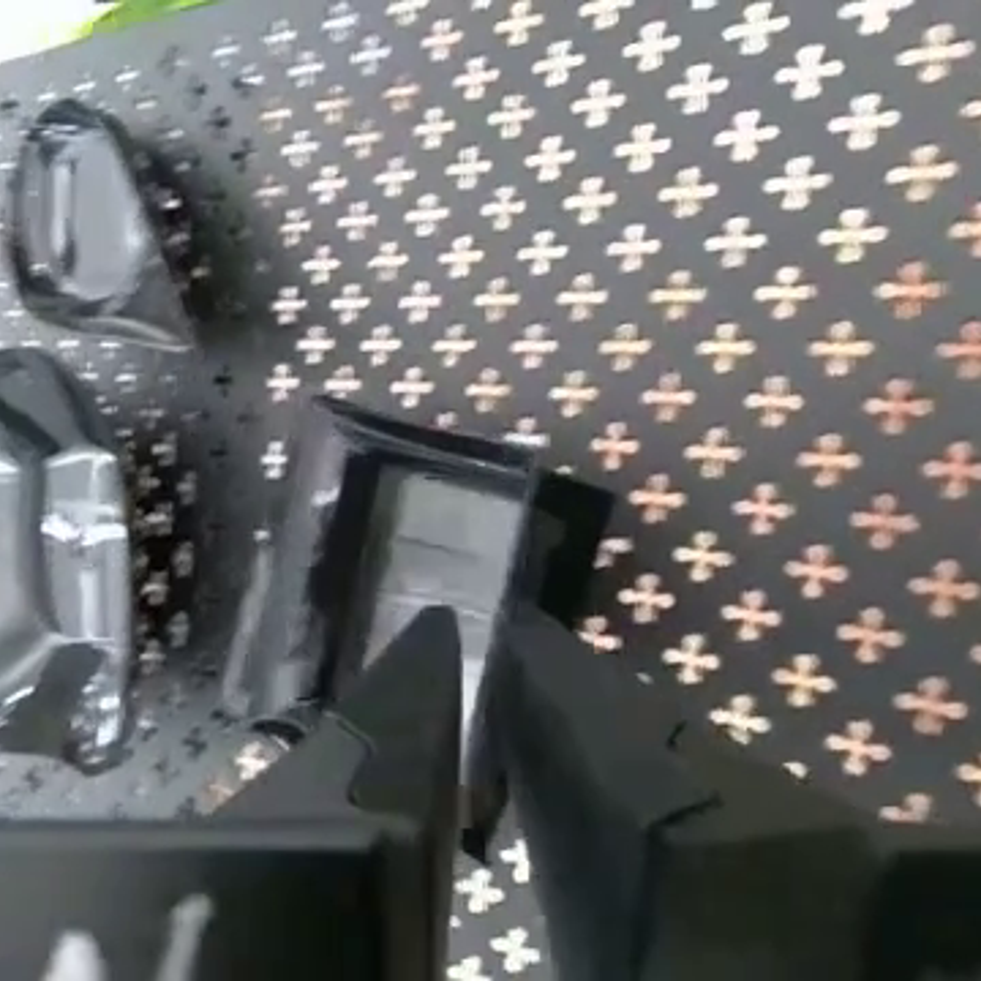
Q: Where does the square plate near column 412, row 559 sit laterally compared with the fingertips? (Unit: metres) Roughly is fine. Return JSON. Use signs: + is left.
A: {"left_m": 0.01}
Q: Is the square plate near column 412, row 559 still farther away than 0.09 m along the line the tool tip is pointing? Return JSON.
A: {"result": false}
